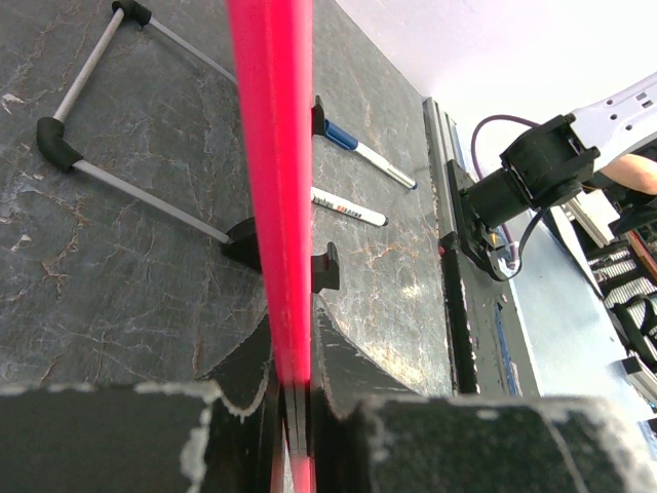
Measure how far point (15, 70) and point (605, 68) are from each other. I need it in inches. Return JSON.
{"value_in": 33.7}
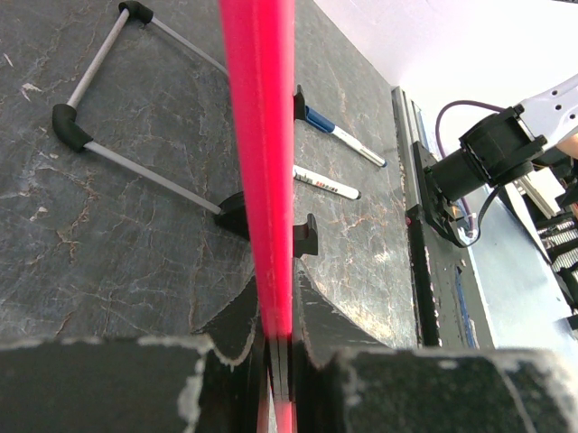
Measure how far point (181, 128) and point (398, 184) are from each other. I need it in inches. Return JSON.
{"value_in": 12.9}
